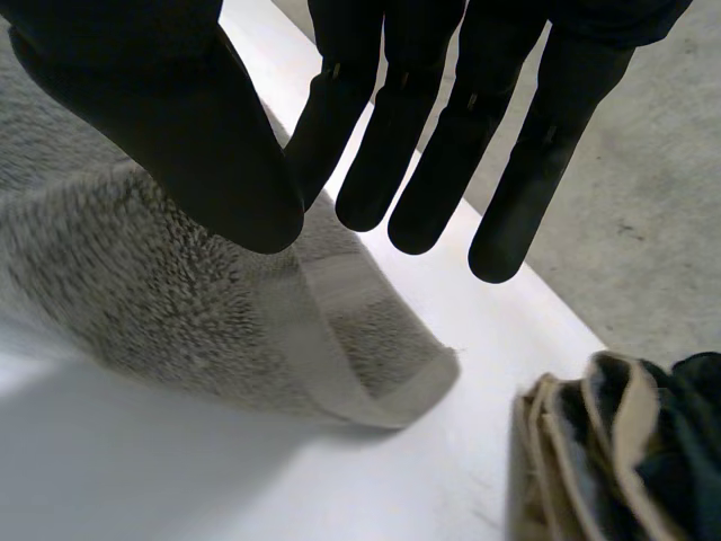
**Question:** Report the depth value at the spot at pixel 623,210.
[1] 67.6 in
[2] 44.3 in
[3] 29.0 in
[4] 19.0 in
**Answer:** [4] 19.0 in

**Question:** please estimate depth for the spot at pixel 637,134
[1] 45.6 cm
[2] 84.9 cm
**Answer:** [1] 45.6 cm

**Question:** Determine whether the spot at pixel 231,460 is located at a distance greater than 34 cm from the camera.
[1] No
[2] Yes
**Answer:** [1] No

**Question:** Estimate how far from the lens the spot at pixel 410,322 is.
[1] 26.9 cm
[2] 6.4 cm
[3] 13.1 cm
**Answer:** [1] 26.9 cm

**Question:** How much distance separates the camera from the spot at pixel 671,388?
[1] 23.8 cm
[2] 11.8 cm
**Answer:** [1] 23.8 cm

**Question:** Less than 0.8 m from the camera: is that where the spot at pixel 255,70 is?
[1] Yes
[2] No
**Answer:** [1] Yes

